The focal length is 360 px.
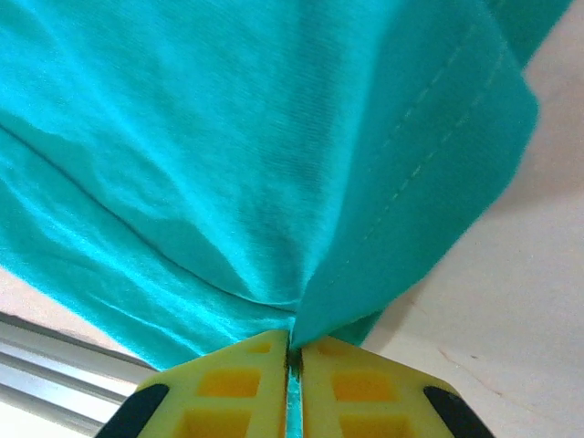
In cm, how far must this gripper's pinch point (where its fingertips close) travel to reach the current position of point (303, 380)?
2.7

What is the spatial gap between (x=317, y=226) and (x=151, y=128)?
0.047 metres

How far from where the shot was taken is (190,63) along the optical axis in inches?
2.99

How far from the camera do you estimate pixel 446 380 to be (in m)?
0.101

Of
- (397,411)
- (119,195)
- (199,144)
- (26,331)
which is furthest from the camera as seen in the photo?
(26,331)

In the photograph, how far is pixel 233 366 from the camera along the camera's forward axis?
0.072 meters

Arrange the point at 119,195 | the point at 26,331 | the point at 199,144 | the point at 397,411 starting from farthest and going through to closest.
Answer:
the point at 26,331 → the point at 119,195 → the point at 199,144 → the point at 397,411

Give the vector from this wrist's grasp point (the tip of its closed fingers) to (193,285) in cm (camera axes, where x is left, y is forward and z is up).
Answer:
(3.1, 1.8, 1.3)

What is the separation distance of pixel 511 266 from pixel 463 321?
0.019 meters

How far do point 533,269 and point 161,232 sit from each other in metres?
0.098

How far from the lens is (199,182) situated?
0.090 m

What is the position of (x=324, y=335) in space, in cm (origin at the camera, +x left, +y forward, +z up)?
(-0.8, 8.6, -2.8)

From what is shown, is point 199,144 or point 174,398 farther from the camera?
point 199,144

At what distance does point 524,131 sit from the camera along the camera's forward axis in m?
0.067

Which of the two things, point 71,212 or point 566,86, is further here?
point 71,212

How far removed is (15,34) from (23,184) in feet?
0.150

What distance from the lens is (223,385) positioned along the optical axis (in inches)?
2.82

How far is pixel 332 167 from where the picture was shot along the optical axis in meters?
0.080

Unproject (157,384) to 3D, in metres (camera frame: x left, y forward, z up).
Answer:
(0.024, 0.064, -0.030)

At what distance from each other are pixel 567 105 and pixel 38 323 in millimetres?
205

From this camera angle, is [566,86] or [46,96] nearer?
[566,86]

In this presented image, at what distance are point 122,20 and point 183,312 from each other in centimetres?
8.6

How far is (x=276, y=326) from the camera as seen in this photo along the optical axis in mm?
107

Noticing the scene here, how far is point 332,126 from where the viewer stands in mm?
75

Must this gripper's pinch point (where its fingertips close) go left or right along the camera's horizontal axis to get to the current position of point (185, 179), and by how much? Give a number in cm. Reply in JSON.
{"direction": "left", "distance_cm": 2.8}

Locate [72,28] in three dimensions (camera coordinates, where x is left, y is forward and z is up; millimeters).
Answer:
(50, 81, 44)

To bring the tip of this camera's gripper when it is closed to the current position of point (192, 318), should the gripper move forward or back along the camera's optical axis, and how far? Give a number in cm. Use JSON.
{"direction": "forward", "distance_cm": 2.6}
